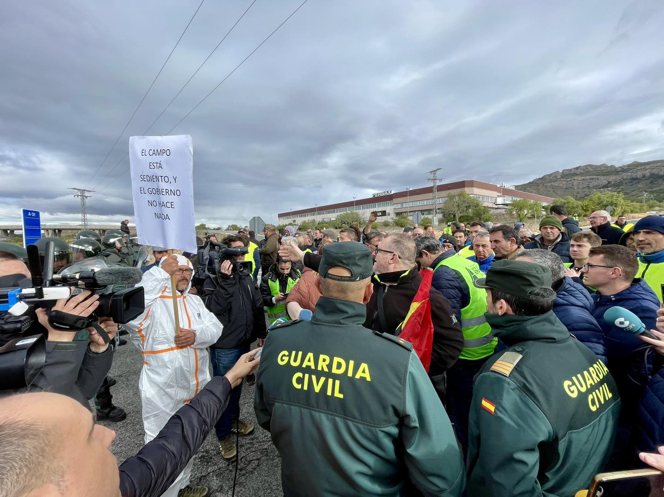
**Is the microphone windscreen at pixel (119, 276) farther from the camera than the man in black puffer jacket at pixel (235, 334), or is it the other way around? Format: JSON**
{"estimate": "man in black puffer jacket"}

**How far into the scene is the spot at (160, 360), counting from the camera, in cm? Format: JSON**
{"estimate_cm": 179.5}

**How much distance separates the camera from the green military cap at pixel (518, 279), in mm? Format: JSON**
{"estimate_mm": 1201}

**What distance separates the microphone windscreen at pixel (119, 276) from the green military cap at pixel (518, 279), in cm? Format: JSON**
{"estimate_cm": 136.6}

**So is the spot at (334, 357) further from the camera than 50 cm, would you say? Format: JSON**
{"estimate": true}

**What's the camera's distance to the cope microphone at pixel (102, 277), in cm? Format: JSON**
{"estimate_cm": 115.4}

